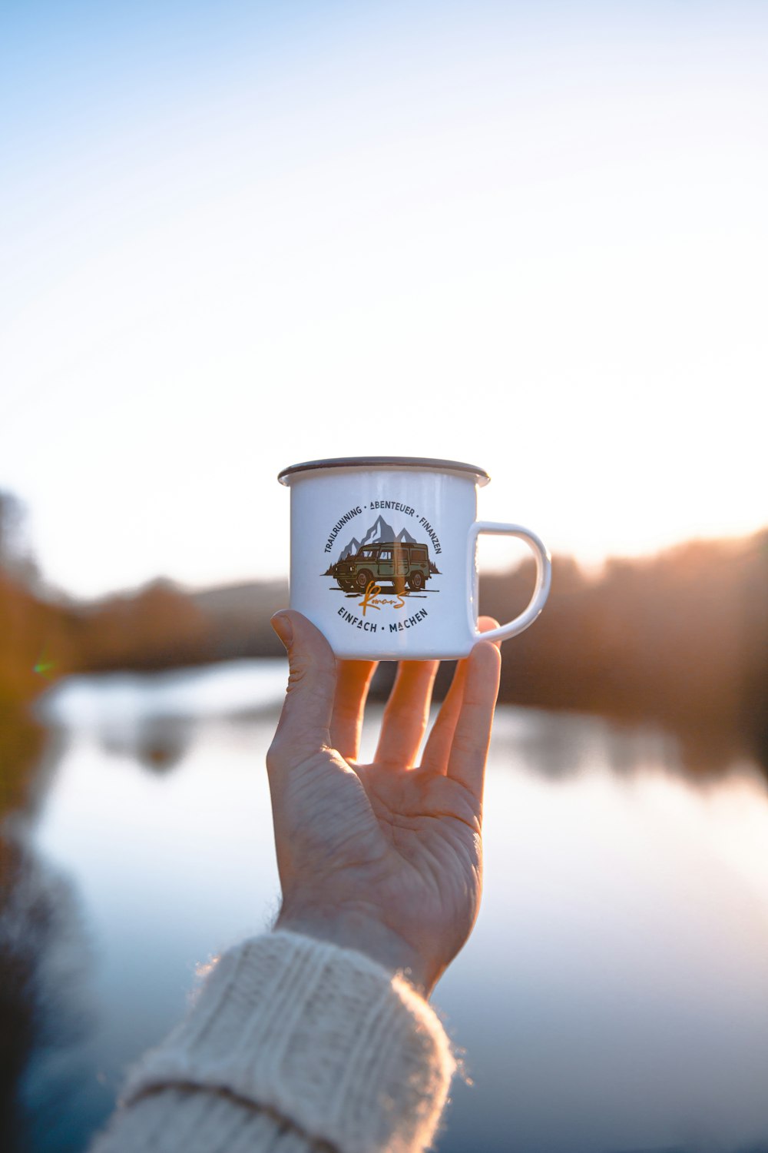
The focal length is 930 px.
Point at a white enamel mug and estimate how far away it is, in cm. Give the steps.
Location: (395, 556)
Edge pixels: (278, 477), (526, 625)
Apparent size = √((526 - 278)² + (625 - 477)²) = 289 px
True size ≈ 12.2 cm
Distance from the camera = focal length × true size / apparent size = 930 × 12.2 / 289 = 39.3 cm
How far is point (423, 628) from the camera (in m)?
0.397
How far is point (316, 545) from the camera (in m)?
0.396
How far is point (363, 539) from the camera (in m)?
0.385
